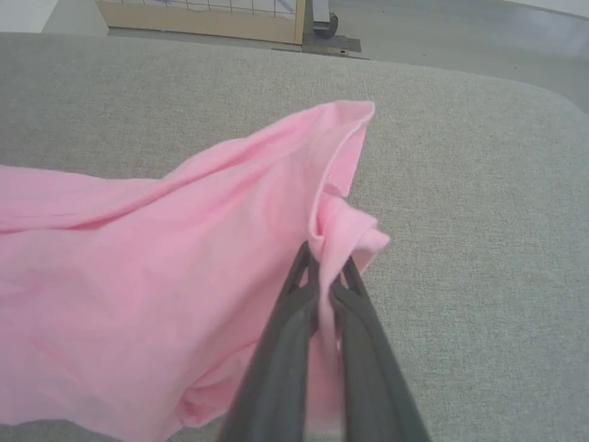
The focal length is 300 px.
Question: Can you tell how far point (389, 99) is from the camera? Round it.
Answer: I'd estimate 27 cm.

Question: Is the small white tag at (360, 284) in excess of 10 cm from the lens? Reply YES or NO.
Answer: This photo doesn't show any small white tag.

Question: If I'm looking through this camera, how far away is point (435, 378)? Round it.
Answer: I'd estimate 18 cm.

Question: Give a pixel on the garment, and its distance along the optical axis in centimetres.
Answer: (102, 271), 17 cm

